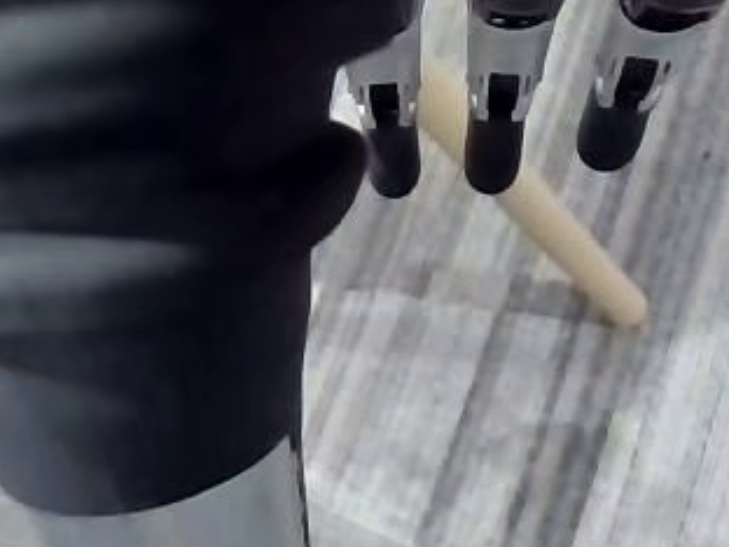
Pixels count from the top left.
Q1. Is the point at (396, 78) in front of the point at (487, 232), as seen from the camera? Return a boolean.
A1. True

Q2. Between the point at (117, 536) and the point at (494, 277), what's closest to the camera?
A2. Looks like the point at (117, 536).

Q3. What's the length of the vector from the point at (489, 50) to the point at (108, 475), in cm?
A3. Approximately 11.8 cm.

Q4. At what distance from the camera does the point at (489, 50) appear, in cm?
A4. Looks like 14.8 cm.

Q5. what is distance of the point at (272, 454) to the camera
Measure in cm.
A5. Around 6.7 cm.

